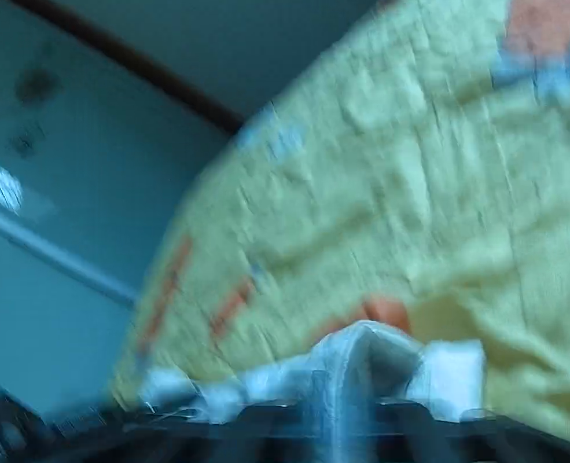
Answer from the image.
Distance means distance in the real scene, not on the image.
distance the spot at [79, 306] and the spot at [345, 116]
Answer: 35.8 in
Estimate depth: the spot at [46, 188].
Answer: 44.1 in
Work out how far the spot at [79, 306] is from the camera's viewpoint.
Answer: 40.3 in
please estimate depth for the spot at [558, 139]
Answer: 6.5 in
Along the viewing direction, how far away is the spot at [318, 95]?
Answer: 20.3 in
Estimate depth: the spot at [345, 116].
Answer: 15.7 in
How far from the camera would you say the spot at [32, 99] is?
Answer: 47.7 in
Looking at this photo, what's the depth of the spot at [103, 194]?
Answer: 48.5 in
